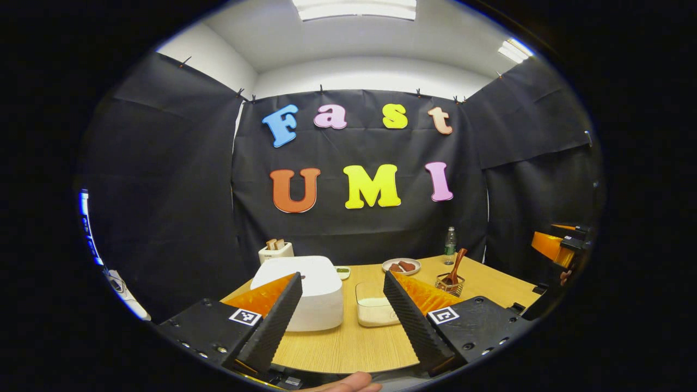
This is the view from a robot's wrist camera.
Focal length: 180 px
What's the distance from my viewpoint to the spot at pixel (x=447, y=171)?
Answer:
Around 103.0 cm.
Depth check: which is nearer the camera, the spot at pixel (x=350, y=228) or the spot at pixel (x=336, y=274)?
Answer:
The spot at pixel (x=336, y=274).
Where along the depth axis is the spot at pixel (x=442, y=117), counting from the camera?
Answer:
Around 106.9 cm.
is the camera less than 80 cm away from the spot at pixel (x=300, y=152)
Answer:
No.
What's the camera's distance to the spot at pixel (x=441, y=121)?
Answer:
Around 106.8 cm.
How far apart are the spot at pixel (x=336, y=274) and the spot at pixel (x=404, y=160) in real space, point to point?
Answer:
Around 93.3 cm.
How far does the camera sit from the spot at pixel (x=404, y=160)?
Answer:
Around 107.5 cm.
